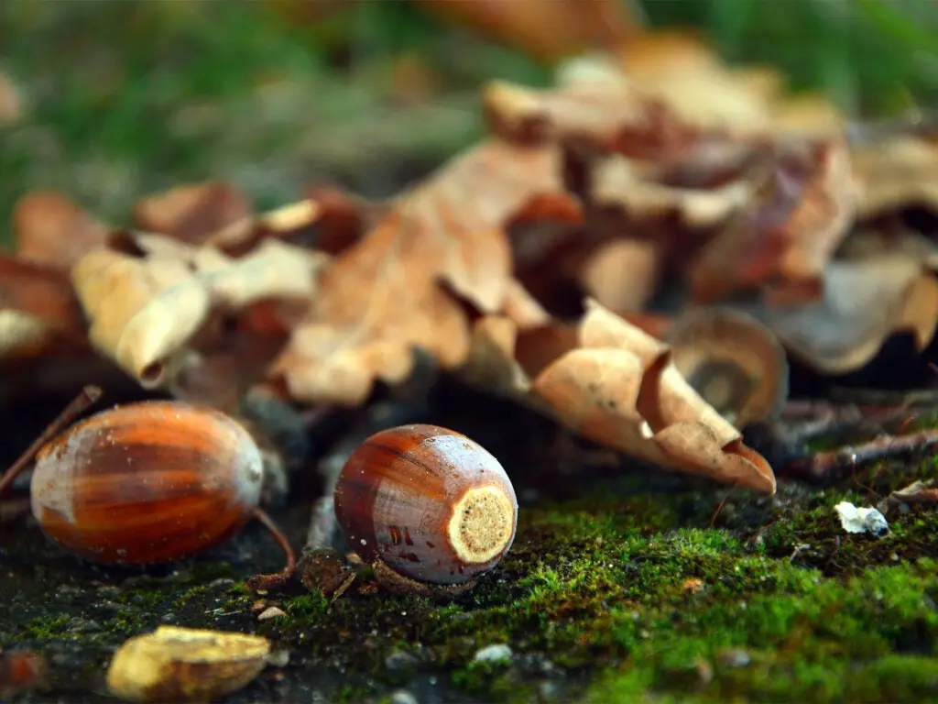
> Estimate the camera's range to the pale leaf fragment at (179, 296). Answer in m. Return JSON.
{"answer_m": 0.177}
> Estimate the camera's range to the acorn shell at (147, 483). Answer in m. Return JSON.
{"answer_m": 0.150}
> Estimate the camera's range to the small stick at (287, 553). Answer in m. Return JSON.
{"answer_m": 0.152}
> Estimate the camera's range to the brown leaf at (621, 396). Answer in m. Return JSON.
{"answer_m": 0.160}
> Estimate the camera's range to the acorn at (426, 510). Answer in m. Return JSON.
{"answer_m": 0.143}
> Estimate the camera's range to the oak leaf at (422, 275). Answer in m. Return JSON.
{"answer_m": 0.196}
